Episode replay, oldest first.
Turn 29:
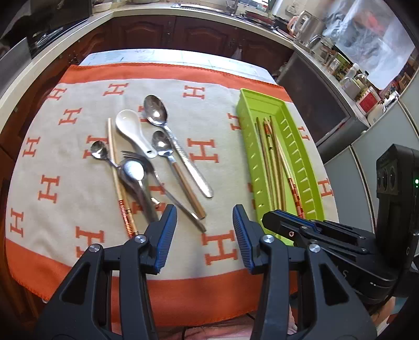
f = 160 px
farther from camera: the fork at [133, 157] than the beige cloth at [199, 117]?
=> No.
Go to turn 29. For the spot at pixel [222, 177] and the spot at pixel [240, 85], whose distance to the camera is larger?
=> The spot at pixel [240, 85].
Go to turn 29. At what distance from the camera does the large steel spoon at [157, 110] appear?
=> 0.252 meters.
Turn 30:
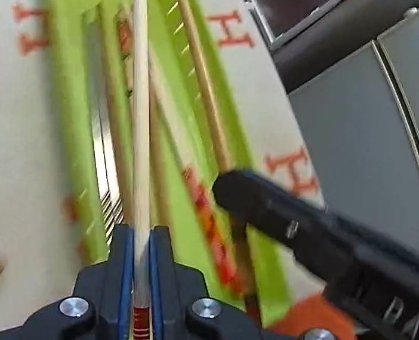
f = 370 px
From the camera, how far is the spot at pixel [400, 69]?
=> 0.567 meters.
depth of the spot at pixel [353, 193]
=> 0.680 meters.
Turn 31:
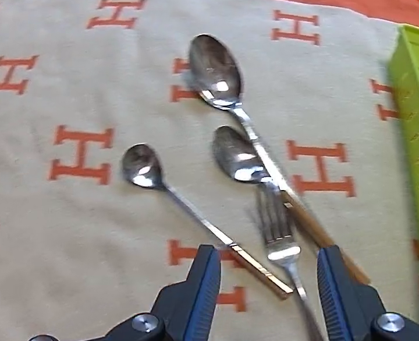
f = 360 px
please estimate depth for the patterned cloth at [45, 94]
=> 0.262 meters.
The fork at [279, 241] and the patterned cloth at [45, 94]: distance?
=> 0.209 meters.
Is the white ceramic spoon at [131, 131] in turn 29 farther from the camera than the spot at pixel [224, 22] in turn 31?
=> No.
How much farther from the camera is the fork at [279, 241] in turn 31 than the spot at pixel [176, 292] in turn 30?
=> 0.130 meters.
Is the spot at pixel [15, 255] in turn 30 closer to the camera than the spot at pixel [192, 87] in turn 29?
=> Yes.
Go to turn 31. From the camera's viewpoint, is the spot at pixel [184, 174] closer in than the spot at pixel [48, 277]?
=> No.
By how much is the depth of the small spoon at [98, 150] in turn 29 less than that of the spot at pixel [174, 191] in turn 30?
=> 0.065 meters.
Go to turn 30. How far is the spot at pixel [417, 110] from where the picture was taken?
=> 0.559 meters.
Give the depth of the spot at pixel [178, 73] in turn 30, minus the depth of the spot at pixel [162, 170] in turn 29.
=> 0.073 meters.
